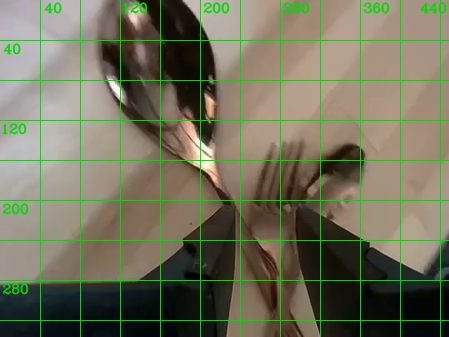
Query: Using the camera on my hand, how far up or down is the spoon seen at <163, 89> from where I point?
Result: 0.045 metres up.
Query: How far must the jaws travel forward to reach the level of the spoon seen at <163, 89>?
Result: 0.031 metres.
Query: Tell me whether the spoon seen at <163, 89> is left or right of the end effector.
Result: Left.
